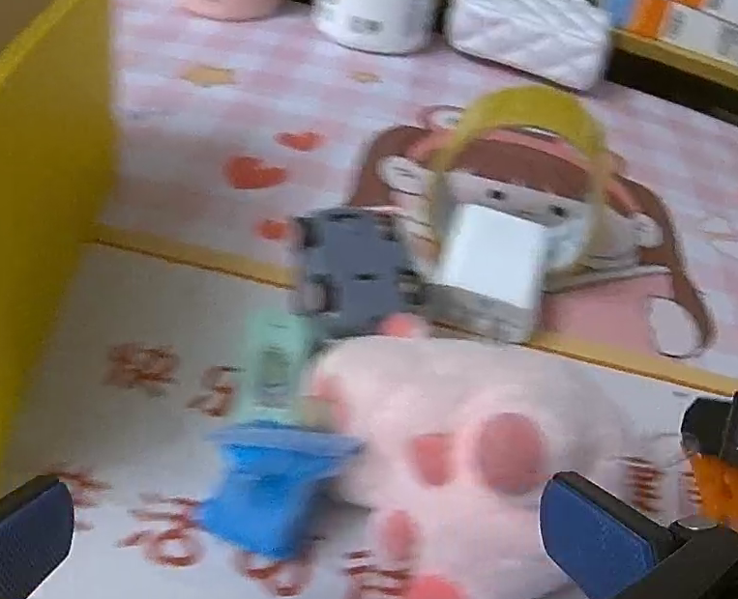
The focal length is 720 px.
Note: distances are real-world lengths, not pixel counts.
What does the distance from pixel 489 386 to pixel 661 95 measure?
0.521 metres

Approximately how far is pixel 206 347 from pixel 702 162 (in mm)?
404

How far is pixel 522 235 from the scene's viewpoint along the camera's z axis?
0.321 m

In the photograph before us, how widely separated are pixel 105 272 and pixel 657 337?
265mm

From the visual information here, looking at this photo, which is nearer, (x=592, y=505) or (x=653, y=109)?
(x=592, y=505)

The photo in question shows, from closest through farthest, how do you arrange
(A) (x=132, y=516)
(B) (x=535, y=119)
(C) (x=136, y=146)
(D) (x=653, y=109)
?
(A) (x=132, y=516)
(B) (x=535, y=119)
(C) (x=136, y=146)
(D) (x=653, y=109)

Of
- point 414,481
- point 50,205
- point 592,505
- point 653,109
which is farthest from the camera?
point 653,109

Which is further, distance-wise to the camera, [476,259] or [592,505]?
[476,259]

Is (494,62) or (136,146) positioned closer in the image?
(136,146)

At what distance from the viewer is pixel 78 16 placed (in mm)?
258

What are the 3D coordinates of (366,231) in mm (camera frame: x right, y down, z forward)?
(-1, -27, 285)

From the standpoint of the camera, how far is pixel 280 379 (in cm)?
25.6

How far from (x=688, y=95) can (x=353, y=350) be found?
519mm

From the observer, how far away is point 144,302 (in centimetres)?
30.0

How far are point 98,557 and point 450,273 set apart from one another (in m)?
0.180

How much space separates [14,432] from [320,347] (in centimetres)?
12.0

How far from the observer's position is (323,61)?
1.676 ft

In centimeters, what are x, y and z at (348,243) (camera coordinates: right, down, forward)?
(-0.8, -2.1, 27.9)

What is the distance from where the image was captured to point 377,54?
536 mm

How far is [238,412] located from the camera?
0.266 meters

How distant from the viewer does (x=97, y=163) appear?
1.058 feet

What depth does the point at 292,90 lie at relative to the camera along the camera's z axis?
46.9 cm

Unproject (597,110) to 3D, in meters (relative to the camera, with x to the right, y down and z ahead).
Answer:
(0.180, -0.147, 0.532)
